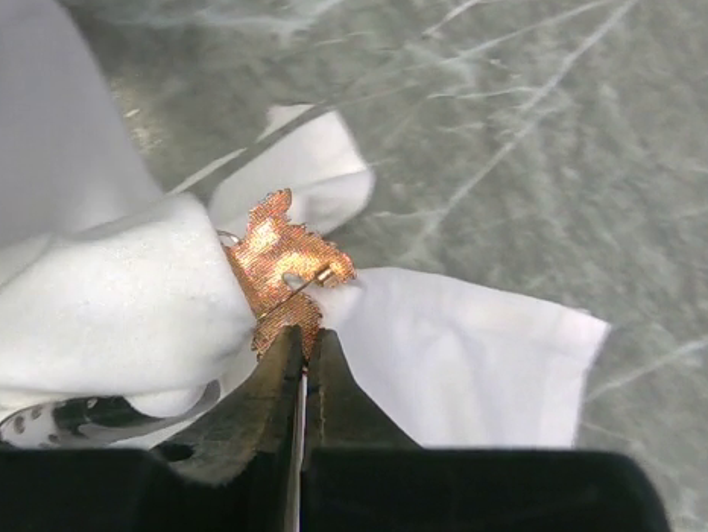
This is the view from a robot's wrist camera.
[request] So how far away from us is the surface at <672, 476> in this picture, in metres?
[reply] 0.36 m
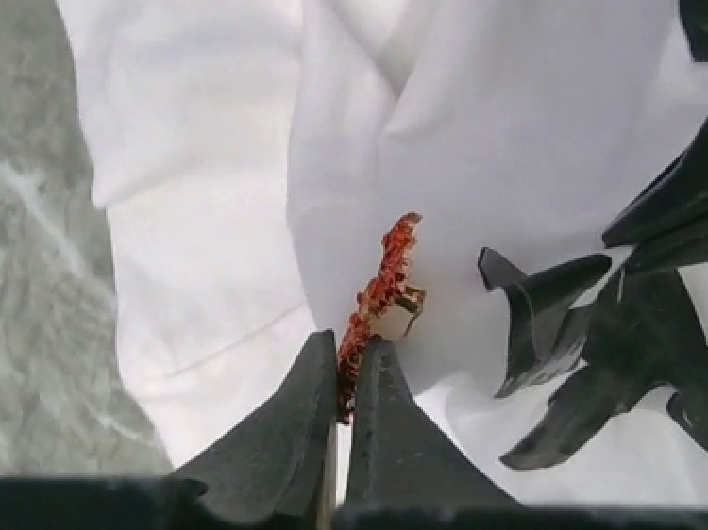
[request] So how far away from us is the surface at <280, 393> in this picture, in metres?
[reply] 0.11 m
